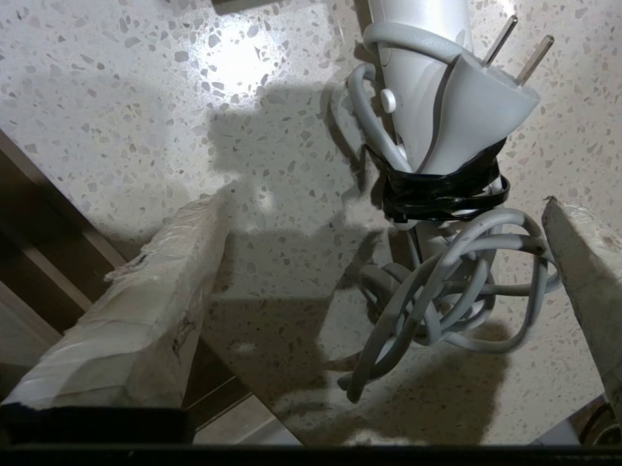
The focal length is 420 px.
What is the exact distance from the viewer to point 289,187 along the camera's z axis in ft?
0.640

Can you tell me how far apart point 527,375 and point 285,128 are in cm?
21.7

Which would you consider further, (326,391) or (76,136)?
(326,391)

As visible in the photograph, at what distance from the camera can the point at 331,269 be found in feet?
0.696

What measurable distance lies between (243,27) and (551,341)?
0.248 meters

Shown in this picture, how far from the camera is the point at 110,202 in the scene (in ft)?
0.597

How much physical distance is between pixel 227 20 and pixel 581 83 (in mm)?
177

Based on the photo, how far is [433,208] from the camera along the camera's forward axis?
0.548 ft

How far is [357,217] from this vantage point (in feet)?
0.674

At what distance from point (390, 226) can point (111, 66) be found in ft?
0.448

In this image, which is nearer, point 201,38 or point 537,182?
point 201,38

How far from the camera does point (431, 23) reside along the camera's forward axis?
0.152 m

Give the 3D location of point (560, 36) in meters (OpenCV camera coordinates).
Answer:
(0.123, -0.097, 0.194)

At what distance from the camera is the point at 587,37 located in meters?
0.196

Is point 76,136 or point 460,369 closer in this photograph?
point 76,136

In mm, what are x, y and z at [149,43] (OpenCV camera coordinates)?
(-61, -72, 165)

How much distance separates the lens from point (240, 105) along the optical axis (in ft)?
0.589
